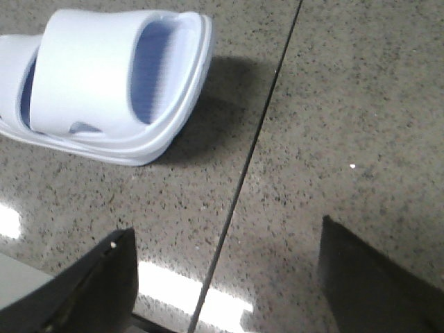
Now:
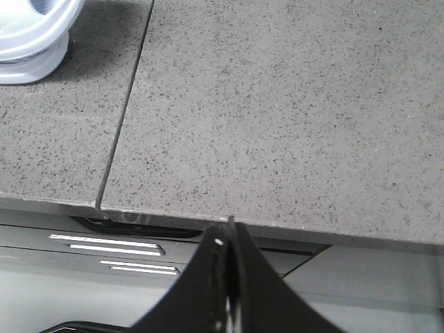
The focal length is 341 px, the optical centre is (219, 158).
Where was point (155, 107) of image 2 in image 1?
[267, 215]
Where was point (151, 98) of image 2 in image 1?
[264, 203]
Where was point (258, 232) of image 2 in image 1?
out of view
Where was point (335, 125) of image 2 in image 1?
out of view
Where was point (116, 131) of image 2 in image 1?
[219, 242]
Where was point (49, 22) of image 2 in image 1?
[153, 129]
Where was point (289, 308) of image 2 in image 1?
on the gripper
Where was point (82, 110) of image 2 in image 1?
[185, 207]
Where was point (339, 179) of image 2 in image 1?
out of view
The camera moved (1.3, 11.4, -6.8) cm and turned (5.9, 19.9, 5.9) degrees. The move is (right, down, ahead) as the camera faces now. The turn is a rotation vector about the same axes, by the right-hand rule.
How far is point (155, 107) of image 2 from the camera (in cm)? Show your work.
In image 1: (267, 215)
Lens distortion: small
Without the rotation = (267, 215) rotated by (-5.9, -19.9, -5.9) degrees = (155, 254)
Parallax in y = 254 - 107 = 147 px
Pixels from centre = 254 - 158 = 96 px
Depth = (focal length * move down - pixels from centre * move ahead) / parallax = (341 * 11.4 - 96 * (-6.8)) / 147 = (3887.4 - (-652.8)) / 147 = 4540.2 / 147 = 30.9 cm
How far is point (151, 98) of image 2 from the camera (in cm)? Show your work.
In image 1: (264, 203)
Lens distortion: small
Without the rotation = (264, 203) rotated by (-5.9, -19.9, -5.9) degrees = (150, 242)
Parallax in y = 242 - 98 = 144 px
Pixels from centre = 242 - 158 = 84 px
Depth = (focal length * move down - pixels from centre * move ahead) / parallax = (341 * 11.4 - 84 * (-6.8)) / 144 = (3887.4 - (-571.2)) / 144 = 4458.6 / 144 = 31.0 cm
